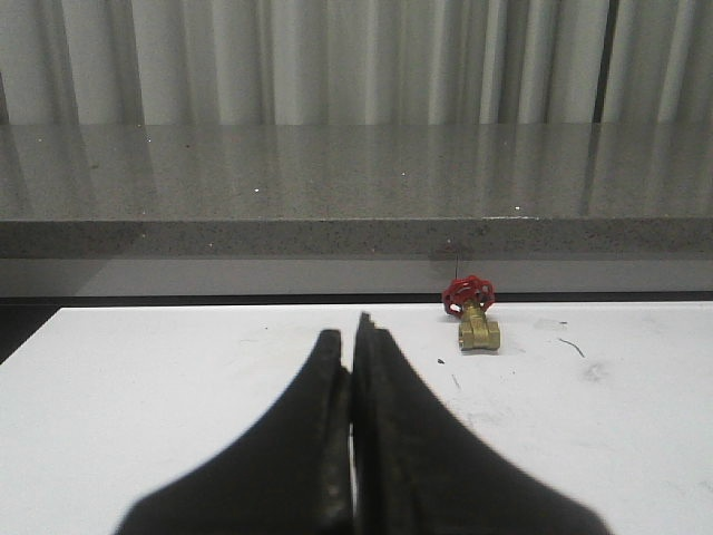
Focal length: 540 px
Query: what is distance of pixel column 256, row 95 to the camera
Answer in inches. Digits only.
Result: 41.8
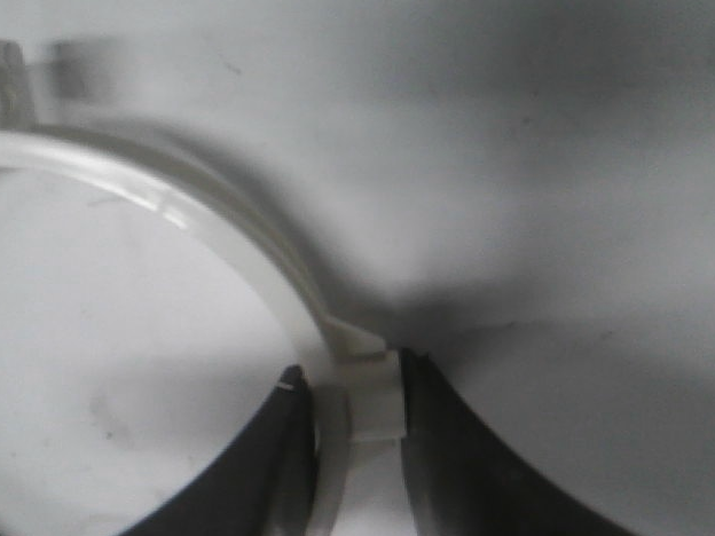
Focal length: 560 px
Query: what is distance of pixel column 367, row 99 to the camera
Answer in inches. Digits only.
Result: 4.6
